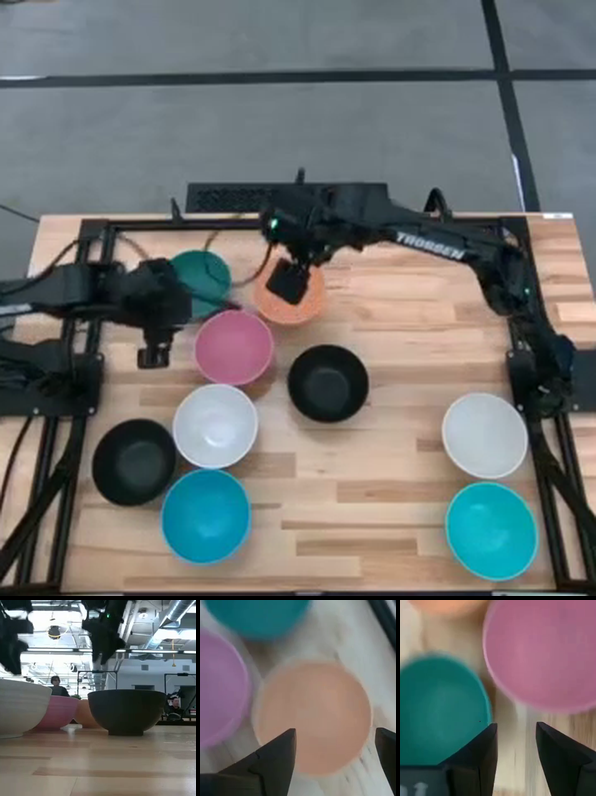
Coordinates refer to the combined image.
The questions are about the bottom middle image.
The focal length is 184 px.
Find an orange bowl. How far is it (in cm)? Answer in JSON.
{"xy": [313, 715], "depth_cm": 30.7}
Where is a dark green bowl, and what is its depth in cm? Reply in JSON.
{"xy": [259, 613], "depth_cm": 30.6}
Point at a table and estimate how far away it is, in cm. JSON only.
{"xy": [374, 667], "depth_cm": 32.4}
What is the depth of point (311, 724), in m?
0.30
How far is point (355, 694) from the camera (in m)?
0.25
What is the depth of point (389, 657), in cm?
32.7
